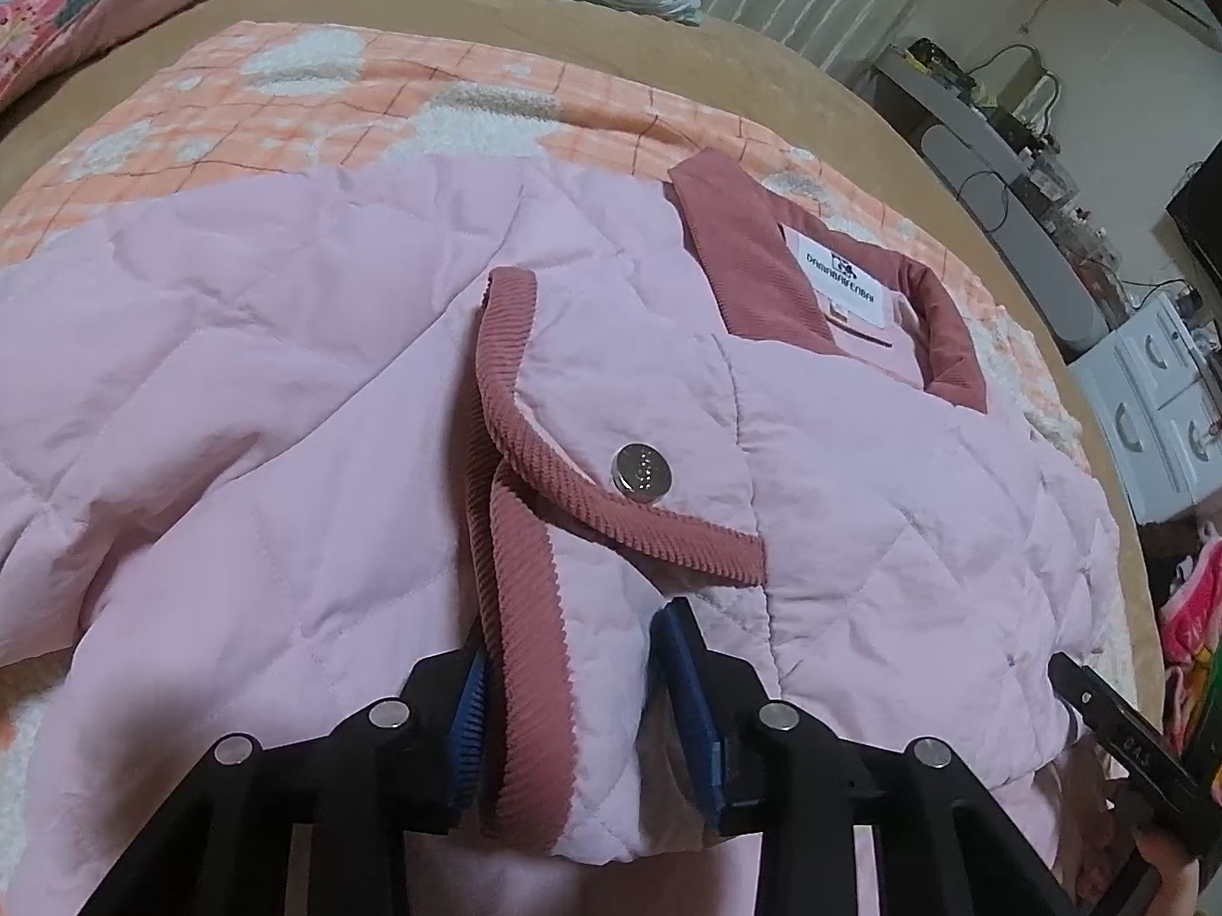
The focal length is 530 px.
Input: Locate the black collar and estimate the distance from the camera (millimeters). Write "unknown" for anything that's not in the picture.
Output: unknown
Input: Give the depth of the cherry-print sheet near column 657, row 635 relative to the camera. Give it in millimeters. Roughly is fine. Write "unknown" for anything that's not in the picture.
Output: unknown
Input: Please report the distance between the lens and the dusty-rose collar. Give it in millimeters. Roughly is fine. Write "unknown" for anything that's not in the picture.
Output: 212
Input: Please tell me the depth of the pink quilted jacket near column 236, row 458 as seen from the camera. Give it in millimeters. Roughly is fine. Write "unknown" for anything that's not in the picture.
Output: 104
Input: Is a silver snap visible?
Output: yep
